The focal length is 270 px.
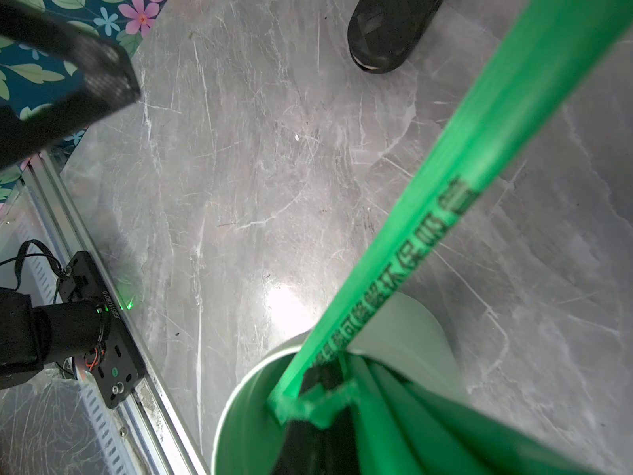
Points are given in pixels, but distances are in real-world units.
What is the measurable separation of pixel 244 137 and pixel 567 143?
0.964 feet

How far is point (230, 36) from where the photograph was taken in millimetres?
320

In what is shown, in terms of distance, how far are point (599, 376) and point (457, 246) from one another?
0.120 metres

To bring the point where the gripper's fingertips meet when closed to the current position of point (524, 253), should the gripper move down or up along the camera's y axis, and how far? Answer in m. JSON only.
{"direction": "up", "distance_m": 0.037}

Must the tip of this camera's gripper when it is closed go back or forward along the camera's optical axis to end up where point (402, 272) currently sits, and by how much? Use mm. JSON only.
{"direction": "back", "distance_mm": 41}

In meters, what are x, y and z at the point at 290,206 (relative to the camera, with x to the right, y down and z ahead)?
(-0.027, -0.031, 0.278)

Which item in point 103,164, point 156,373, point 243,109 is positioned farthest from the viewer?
point 103,164

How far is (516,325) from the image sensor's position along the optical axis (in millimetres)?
207

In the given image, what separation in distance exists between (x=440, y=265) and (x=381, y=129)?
127 millimetres

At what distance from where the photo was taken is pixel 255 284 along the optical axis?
0.944 feet

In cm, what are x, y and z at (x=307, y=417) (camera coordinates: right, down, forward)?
(-0.2, 3.9, 6.3)

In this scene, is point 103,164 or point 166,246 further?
point 103,164

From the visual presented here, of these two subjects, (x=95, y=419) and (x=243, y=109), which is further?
(x=95, y=419)

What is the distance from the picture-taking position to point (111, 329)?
1.137ft

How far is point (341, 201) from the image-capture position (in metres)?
0.260

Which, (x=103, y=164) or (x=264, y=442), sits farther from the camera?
(x=103, y=164)

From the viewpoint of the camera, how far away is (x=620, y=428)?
184 mm

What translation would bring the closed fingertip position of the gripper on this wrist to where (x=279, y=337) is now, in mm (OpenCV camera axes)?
(-37, 46, 178)

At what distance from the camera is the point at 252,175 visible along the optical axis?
0.297 m

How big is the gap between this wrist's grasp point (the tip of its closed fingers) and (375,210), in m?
0.177

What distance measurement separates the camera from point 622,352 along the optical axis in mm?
186

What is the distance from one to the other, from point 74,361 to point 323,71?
472mm

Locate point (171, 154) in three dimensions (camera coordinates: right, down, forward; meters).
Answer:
(-0.189, -0.102, 0.342)

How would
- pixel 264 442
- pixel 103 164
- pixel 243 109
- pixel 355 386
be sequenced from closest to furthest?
pixel 355 386, pixel 264 442, pixel 243 109, pixel 103 164

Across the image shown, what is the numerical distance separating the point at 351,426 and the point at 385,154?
0.220 metres

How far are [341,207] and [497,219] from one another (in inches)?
5.06

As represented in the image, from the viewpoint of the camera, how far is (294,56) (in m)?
0.287
